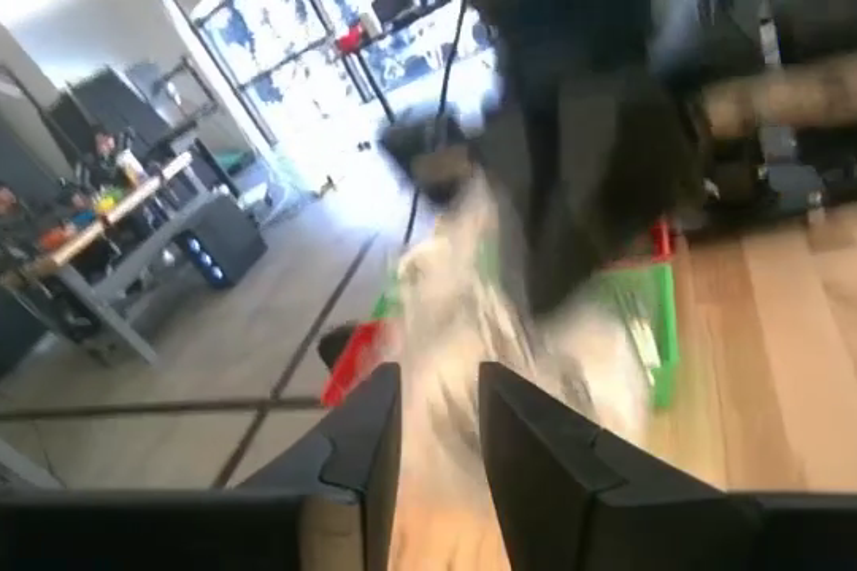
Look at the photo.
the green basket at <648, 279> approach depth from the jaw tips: 305 mm.
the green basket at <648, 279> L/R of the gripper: Right.
